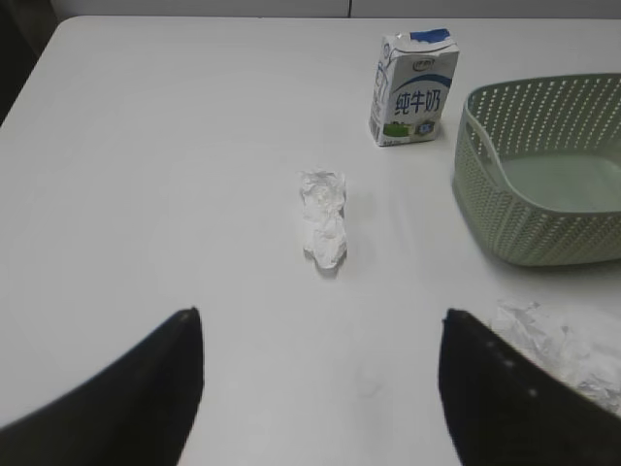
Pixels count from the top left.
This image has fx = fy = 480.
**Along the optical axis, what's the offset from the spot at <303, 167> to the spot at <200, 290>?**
-9.0 cm

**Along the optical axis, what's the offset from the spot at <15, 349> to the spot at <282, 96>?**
19.6 cm

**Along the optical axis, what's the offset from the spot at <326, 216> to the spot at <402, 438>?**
-9.4 cm

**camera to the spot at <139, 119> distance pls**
50.6 cm

